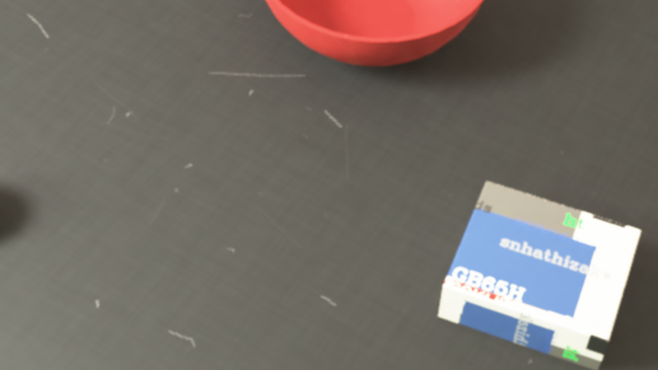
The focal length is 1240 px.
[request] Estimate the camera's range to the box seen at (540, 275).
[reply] It's roughly 605 mm from the lens.
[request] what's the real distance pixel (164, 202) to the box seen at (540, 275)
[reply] Roughly 202 mm.
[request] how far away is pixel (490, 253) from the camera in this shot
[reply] Roughly 612 mm from the viewpoint.
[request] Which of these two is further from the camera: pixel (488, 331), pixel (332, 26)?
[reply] It would be pixel (332, 26).
